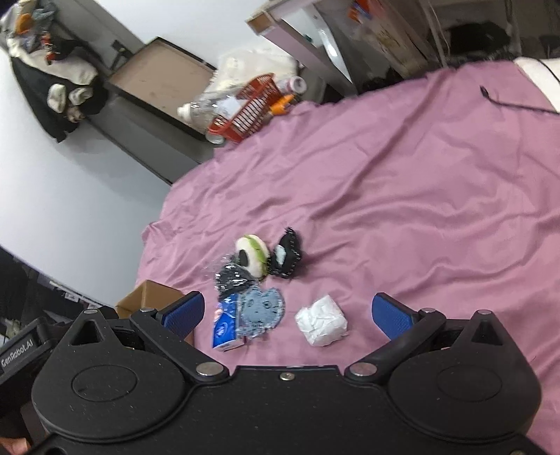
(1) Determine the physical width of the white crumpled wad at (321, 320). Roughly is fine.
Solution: 4 cm.
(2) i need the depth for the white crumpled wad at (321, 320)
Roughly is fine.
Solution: 23 cm.
